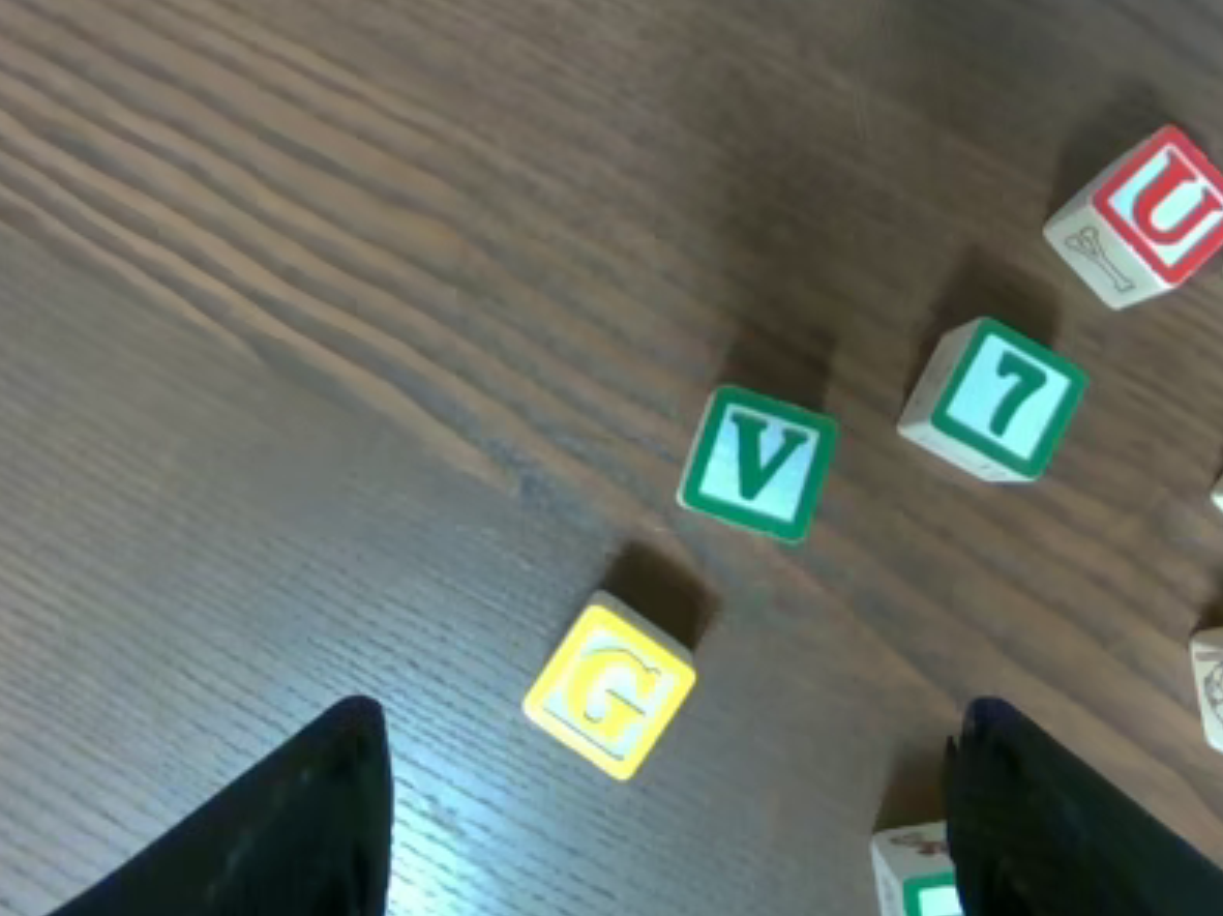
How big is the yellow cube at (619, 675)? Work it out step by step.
True span: about 3.2 cm
Edge pixels: (572, 746), (652, 627)
Apparent span = sqrt((652 - 572)^2 + (746 - 627)^2) = 143 px
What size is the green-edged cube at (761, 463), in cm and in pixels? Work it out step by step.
True span: about 3.0 cm
Edge pixels: (697, 442), (820, 483)
Apparent span = sqrt((820 - 697)^2 + (483 - 442)^2) = 130 px
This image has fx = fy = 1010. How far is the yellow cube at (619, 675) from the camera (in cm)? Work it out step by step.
Distance from the camera = focal length * true span / apparent span = 1010 * 3.2 / 143 = 22.6 cm
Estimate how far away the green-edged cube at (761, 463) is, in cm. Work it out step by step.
Distance from the camera = focal length * true span / apparent span = 1010 * 3.0 / 130 = 23.3 cm
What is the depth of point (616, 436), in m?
0.264
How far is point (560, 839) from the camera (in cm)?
25.5
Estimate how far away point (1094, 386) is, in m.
0.268
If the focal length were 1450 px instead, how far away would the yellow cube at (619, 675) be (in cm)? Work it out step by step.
Distance from the camera = focal length * true span / apparent span = 1450 * 3.2 / 143 = 32.4 cm
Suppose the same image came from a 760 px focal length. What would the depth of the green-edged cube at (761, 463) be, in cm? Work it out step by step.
Distance from the camera = focal length * true span / apparent span = 760 * 3.0 / 130 = 17.5 cm
